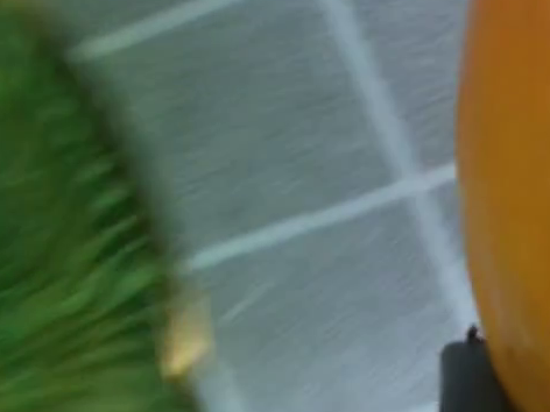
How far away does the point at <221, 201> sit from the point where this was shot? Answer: About 0.189 m
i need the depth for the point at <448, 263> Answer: About 0.183 m
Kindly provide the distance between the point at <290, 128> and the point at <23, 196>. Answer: About 0.050 m
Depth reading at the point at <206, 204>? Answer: About 0.190 m
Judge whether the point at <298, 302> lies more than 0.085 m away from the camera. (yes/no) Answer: Yes
